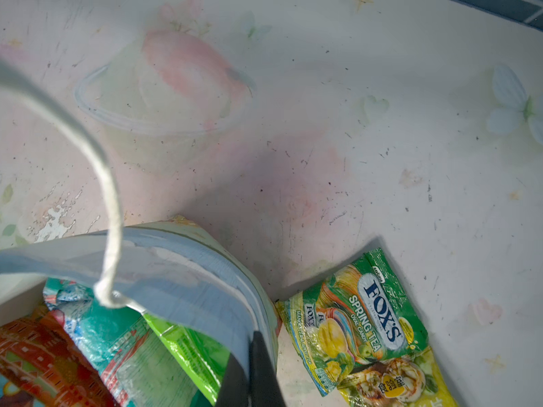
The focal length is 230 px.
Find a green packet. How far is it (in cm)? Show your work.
Location: (352, 324)
Endpoints: (298, 353), (405, 295)
Size in the image = √((405 - 298)² + (353 - 295)²) = 122 px
True size ≈ 15.8 cm
Distance = focal length × true size / size in the image = 230 × 15.8 / 122 = 29.8 cm
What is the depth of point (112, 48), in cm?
34.5
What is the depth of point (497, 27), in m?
0.301
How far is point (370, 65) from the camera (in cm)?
31.4
